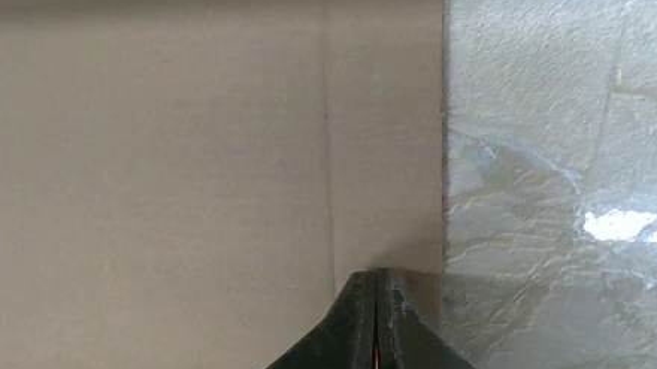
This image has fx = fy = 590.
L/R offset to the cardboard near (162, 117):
Left 5.7 centimetres.
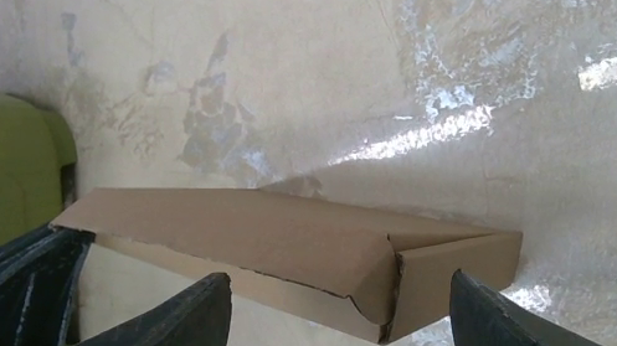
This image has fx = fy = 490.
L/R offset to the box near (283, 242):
Left 1.9 centimetres.
